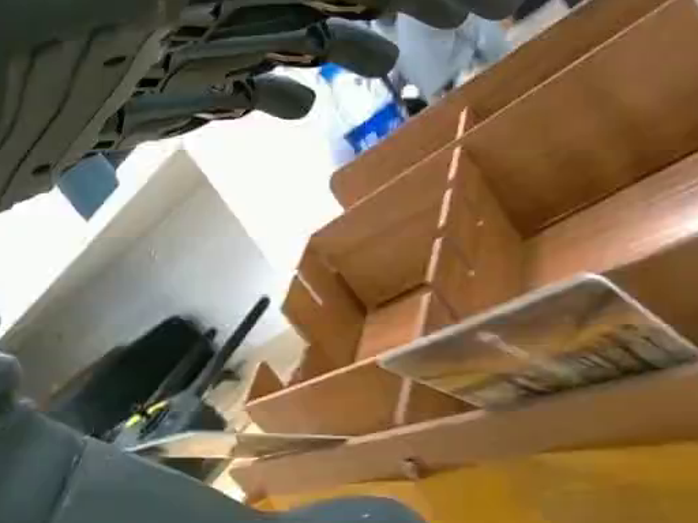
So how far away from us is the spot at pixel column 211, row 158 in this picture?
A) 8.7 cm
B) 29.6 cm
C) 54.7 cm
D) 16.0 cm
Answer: C
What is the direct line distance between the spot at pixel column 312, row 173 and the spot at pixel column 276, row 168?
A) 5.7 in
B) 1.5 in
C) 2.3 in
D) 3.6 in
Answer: B
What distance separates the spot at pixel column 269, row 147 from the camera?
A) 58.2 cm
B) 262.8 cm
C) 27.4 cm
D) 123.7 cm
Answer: A
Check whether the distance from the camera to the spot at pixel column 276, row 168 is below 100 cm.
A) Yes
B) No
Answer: A
